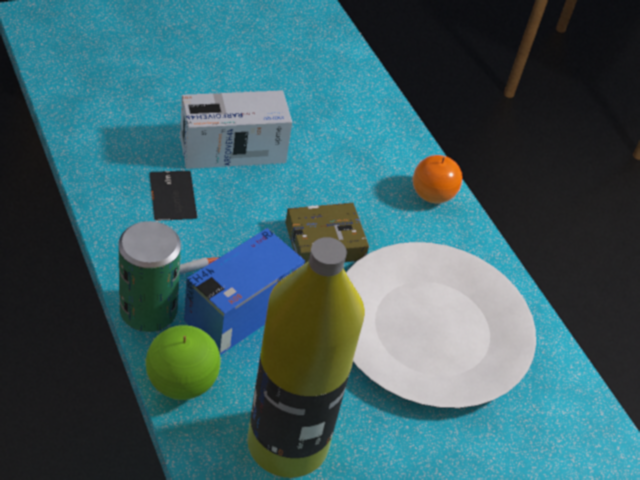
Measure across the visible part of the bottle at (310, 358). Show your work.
True size ≈ 8.5 cm
Opposite edges: (261, 346), (350, 368)
Size in the image = √((350 − 261)² + (368 − 346)²) = 92 px
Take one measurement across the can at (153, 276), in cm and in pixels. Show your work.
True size ≈ 6.3 cm
Opposite edges: (119, 276), (178, 276)
Size in the image = 178 − 119 = 59 px
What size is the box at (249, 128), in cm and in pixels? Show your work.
True size ≈ 14.4 cm
Opposite edges: (180, 131), (291, 127)
Size in the image = √((291 − 180)² + (131 − 127)²) = 111 px
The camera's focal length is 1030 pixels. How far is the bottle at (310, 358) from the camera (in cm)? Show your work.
Distance = focal length × true size / size in the image = 1030 × 8.5 / 92 = 95.2 cm
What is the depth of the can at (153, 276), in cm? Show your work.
Distance = focal length × true size / size in the image = 1030 × 6.3 / 59 = 110.0 cm
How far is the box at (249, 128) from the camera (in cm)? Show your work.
Distance = focal length × true size / size in the image = 1030 × 14.4 / 111 = 133.6 cm
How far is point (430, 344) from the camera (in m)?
1.206
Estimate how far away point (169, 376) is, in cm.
106.7
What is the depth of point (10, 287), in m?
2.156
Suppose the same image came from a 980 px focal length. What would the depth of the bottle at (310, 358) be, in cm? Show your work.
Distance = focal length × true size / size in the image = 980 × 8.5 / 92 = 90.5 cm
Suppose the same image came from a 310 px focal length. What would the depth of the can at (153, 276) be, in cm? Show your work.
Distance = focal length × true size / size in the image = 310 × 6.3 / 59 = 33.1 cm
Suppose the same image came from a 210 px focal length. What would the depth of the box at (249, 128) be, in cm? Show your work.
Distance = focal length × true size / size in the image = 210 × 14.4 / 111 = 27.2 cm
